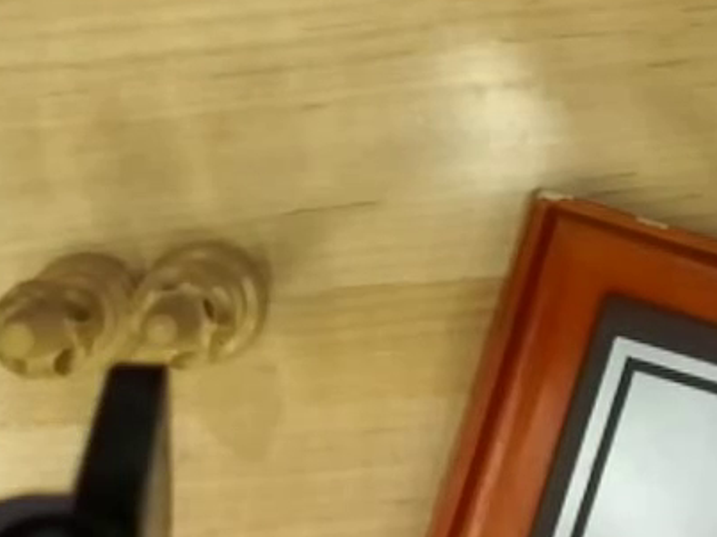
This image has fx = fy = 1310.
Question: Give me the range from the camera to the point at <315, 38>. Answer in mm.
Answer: 304 mm

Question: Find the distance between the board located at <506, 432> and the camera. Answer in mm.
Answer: 290 mm

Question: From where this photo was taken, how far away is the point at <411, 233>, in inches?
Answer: 12.0 in

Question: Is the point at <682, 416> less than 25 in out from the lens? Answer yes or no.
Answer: yes

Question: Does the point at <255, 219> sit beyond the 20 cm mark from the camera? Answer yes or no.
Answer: yes

